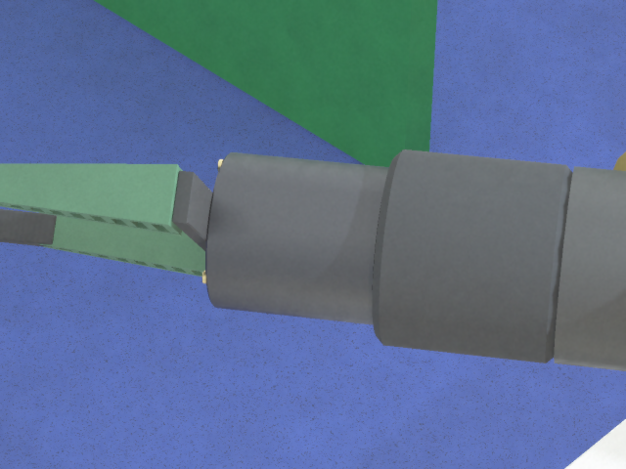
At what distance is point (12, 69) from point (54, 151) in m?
0.179

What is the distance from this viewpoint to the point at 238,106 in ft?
7.532

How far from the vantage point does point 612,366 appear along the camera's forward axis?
699 millimetres

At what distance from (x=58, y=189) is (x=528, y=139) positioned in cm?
160.7

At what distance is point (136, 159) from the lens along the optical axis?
7.270ft

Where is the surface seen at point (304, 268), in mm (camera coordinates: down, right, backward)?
(12, -3, -696)

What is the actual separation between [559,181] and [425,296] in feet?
0.209

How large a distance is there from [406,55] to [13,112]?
1.684 feet

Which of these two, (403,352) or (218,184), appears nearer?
(218,184)

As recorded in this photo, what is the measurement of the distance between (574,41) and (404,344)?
1.747 m

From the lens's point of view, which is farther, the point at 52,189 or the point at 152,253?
the point at 152,253

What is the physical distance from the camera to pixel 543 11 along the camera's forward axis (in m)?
2.457

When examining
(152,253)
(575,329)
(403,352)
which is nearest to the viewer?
(575,329)

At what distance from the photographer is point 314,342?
6.500ft

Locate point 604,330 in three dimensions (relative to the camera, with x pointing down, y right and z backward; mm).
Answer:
(34, 103, -677)

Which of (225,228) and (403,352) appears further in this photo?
(403,352)

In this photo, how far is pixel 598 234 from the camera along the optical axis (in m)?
0.674

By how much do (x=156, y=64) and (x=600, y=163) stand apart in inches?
22.06

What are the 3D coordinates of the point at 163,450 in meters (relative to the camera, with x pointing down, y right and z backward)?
(0.211, -0.145, -1.863)

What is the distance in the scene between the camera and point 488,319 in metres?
0.684

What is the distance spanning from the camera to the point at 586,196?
682 mm

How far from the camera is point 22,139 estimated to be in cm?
224.5

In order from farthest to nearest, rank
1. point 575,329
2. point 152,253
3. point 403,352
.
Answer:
point 403,352 → point 152,253 → point 575,329
